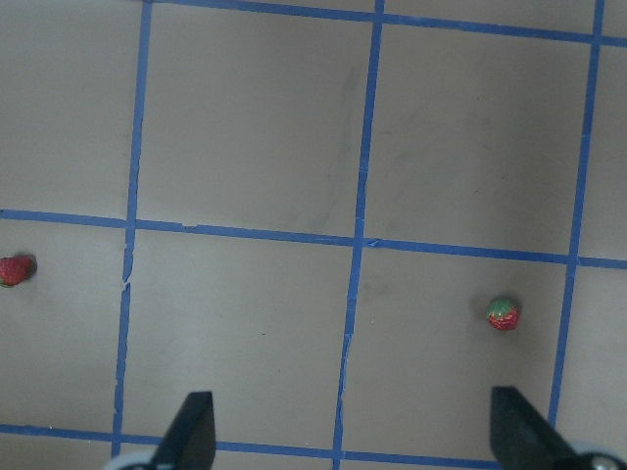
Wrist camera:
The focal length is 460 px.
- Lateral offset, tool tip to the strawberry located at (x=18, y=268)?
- Left by 31.9cm.
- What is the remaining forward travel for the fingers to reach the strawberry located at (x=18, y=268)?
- 30.1cm.
